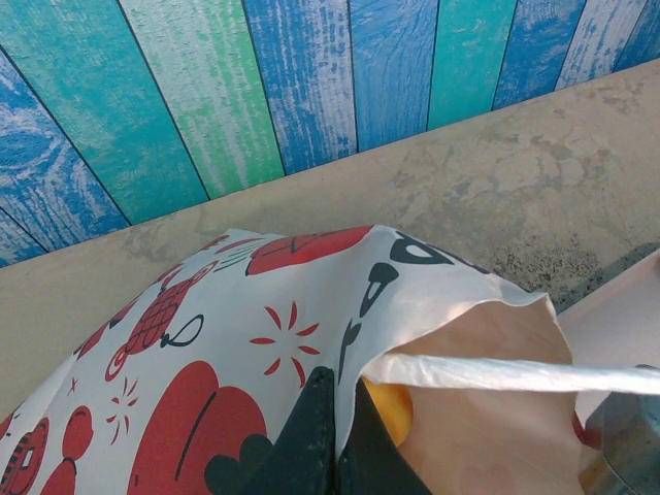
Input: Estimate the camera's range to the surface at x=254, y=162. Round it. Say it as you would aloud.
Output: eighteen inches
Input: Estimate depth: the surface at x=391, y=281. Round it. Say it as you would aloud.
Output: four inches
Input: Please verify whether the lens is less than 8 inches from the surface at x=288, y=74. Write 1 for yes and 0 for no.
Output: 0
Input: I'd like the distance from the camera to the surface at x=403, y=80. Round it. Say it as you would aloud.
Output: eighteen inches
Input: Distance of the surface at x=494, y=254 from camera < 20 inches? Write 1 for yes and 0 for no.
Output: 1
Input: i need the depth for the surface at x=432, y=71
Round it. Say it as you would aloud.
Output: eighteen inches
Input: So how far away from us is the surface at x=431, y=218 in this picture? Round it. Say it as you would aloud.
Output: sixteen inches
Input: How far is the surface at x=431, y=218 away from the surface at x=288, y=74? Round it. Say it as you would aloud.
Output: eight inches
